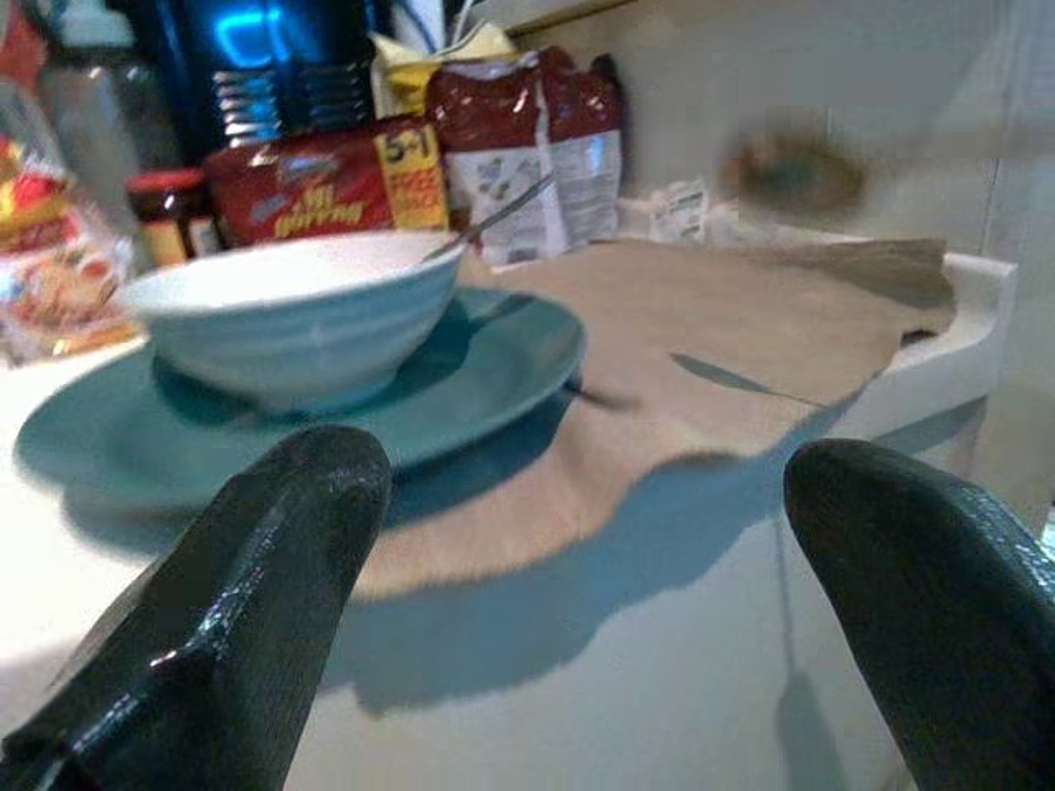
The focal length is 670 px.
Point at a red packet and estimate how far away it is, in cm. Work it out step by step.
Location: (322, 177)
Edges: (212, 191), (442, 172)
Size in pixels = sqrt((442 - 212)**2 + (191 - 172)**2) = 231 px
Real size ~ 17.7 cm
Depth = focal length * real size / size in pixels = 670 * 17.7 / 231 = 51.3 cm
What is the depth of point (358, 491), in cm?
8.9
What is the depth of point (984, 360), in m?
0.340
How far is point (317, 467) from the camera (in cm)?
8.1
